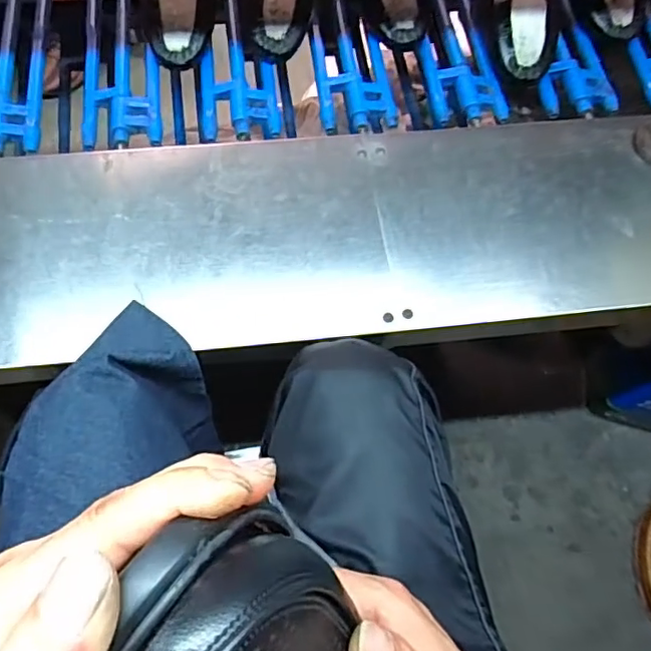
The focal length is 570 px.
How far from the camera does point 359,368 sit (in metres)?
0.49

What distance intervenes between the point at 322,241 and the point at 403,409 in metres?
0.19

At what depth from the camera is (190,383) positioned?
0.57 metres

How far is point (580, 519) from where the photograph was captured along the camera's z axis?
1.29 meters

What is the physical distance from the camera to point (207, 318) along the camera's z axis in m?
0.55

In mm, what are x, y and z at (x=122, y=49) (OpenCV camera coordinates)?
(-260, -354, 686)

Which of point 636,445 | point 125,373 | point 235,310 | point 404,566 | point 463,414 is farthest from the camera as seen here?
point 463,414

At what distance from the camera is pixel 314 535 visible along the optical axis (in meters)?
0.47

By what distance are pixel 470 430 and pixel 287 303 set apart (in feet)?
2.89

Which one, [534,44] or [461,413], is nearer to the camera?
[534,44]

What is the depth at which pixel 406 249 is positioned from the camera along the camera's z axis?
589 mm

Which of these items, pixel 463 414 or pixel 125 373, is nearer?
pixel 125 373

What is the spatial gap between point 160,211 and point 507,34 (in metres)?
0.49

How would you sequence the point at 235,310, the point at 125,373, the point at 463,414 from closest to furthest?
the point at 125,373, the point at 235,310, the point at 463,414

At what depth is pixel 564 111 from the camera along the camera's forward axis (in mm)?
737

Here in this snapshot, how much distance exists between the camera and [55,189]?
57.3 centimetres

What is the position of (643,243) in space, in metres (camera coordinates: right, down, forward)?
(0.339, -0.090, 0.631)

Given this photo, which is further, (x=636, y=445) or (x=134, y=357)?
(x=636, y=445)

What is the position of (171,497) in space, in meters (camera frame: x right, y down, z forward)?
(-0.049, 0.053, 0.182)

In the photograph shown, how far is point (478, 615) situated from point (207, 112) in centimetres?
58.9

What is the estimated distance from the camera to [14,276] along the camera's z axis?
1.769 feet

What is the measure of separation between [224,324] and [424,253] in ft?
0.71

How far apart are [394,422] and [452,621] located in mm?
145
